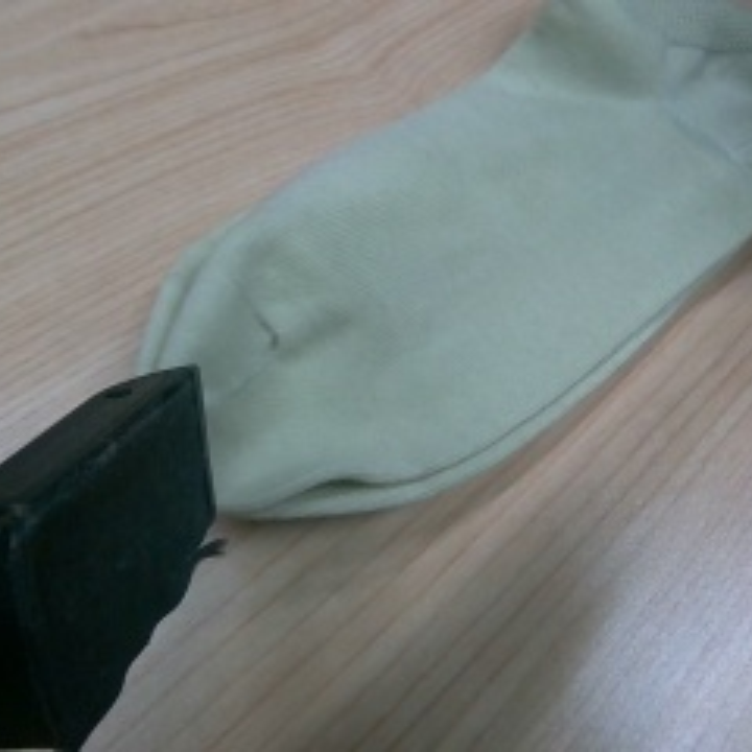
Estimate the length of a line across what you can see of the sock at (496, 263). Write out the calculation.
True size ≈ 7.8 cm
Edges: (399, 120), (585, 392)
Size in the image = √((585 − 399)² + (392 − 120)²) = 330 px
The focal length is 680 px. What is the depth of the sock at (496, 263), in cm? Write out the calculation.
Distance from the camera = focal length × true size / size in the image = 680 × 7.8 / 330 = 16.1 cm
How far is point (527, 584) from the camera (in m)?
0.13
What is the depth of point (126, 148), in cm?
15.4
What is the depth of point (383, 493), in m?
0.13
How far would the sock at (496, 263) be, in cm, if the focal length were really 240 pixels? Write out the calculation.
Distance from the camera = focal length × true size / size in the image = 240 × 7.8 / 330 = 5.7 cm
